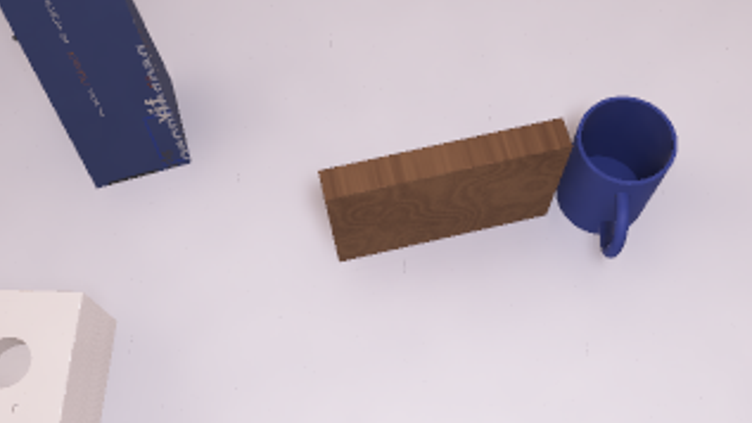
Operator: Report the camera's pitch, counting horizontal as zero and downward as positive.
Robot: 66°
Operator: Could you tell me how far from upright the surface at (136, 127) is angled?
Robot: 23°
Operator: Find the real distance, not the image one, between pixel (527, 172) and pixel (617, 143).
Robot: 4.6 in
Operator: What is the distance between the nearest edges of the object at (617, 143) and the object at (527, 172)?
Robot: 0.5 in
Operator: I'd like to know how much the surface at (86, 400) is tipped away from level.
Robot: 90°
